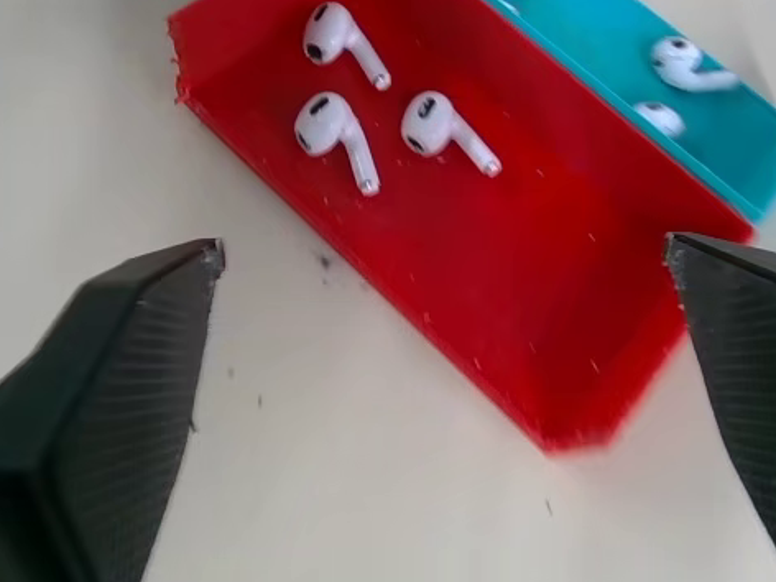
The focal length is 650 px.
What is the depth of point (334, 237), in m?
0.204
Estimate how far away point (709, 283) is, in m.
0.091
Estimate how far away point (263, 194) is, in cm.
21.1
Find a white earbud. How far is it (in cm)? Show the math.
Location: (327, 122)
Edges: (304, 106), (379, 180)
Span in the image = √((379 - 304)² + (180 - 106)²) = 105 px
Actual span ≈ 3.2 cm
Depth = focal length × actual span / span in the image = 650 × 3.2 / 105 = 19.8 cm
